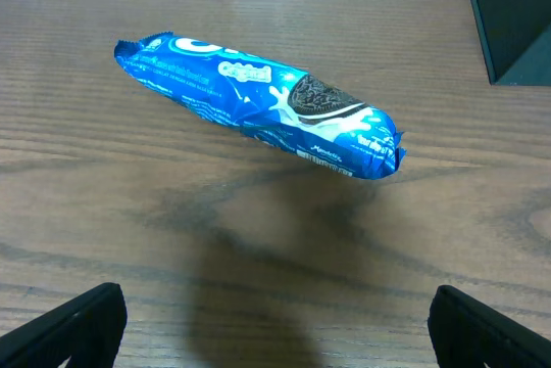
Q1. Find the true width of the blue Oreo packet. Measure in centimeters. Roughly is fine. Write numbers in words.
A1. five centimetres

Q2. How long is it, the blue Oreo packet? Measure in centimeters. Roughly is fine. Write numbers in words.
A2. eighteen centimetres

